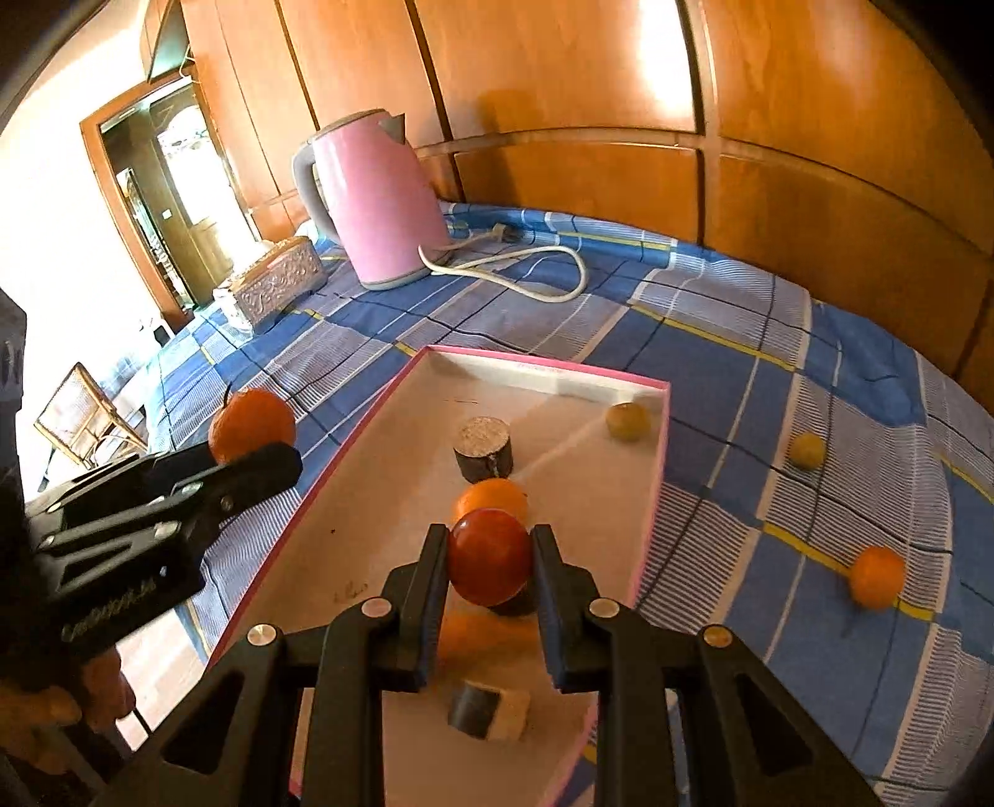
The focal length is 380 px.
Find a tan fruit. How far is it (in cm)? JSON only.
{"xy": [628, 421], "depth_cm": 22.7}
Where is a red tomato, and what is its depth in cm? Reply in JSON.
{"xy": [489, 565], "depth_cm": 10.5}
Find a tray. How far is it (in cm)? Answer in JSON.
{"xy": [541, 367], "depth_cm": 26.6}
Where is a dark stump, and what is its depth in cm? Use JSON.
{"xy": [482, 450], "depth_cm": 21.6}
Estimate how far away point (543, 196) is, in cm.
44.9
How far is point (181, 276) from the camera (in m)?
2.621
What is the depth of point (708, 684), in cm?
5.1
